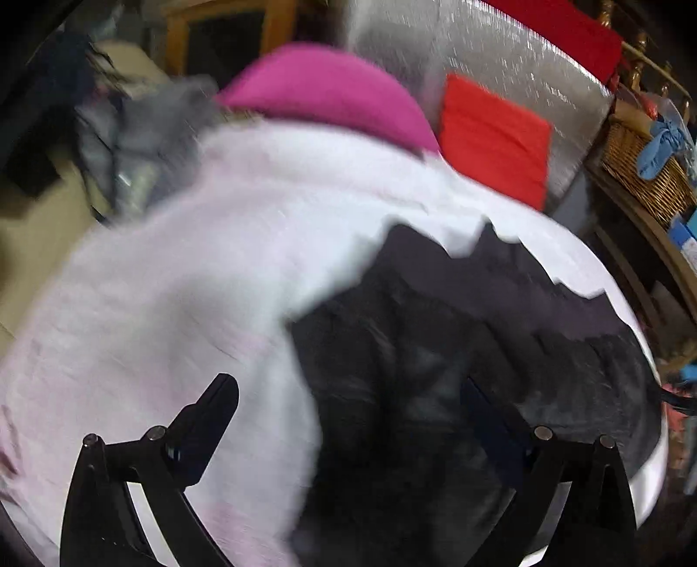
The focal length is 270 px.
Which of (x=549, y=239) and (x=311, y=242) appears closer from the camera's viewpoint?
(x=311, y=242)

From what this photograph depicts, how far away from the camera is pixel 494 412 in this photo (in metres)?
0.078

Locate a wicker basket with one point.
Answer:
[659, 195]

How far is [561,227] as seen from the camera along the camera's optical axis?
1.975 ft

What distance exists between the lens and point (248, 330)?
22.4cm

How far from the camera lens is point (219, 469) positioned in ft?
0.500

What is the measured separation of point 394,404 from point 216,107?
1.679 feet

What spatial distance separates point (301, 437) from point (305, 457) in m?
0.016

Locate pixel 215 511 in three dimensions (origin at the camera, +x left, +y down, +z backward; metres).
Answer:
(0.096, 0.153, -0.131)

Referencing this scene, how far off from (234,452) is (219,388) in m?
0.112

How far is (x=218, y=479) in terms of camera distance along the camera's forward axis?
14.7 centimetres

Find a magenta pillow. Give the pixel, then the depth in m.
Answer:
(330, 91), 0.337 m

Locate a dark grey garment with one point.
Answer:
(436,349)

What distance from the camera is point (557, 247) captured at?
48.3 centimetres

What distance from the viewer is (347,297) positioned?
0.224 meters

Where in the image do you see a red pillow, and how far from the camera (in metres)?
(492, 135), 0.575 metres

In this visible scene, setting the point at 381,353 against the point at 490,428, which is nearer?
the point at 490,428

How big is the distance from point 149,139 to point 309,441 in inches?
17.18

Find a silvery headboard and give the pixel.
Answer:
(501, 56)

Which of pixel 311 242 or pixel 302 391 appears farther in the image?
pixel 311 242

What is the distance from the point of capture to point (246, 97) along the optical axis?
0.327m

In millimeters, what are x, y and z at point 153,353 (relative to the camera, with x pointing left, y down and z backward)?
(179, 49, -196)
